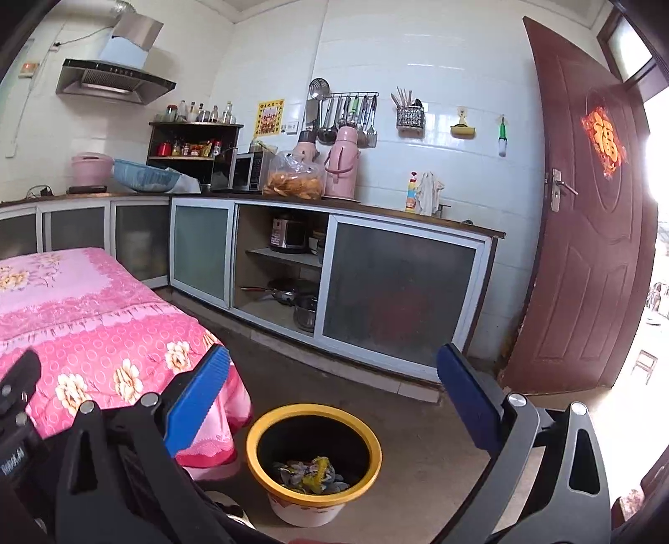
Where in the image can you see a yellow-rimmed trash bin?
[313, 455]

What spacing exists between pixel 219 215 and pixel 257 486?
120.8 centimetres

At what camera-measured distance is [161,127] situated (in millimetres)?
1536

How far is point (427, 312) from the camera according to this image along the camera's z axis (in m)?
0.92

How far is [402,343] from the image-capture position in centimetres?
97.6

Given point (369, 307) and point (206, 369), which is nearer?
point (206, 369)

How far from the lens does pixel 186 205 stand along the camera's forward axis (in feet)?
4.36

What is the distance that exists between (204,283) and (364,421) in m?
1.13

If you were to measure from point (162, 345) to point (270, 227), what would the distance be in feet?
4.07

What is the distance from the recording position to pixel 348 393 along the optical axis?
1.00 m

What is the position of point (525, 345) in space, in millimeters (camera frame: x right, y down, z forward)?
(871, 329, 904)

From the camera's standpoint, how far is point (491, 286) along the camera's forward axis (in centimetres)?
127.3

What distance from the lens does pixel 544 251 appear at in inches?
32.37

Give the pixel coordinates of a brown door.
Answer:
(586, 234)

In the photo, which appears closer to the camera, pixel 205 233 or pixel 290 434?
pixel 290 434

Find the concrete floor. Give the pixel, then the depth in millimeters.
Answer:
[426,418], 863 millimeters

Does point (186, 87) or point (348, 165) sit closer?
point (348, 165)

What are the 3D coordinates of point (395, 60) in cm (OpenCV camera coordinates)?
(40.2, -139.7, 123.8)

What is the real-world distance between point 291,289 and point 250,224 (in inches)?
18.24

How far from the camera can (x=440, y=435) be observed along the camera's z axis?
770 mm
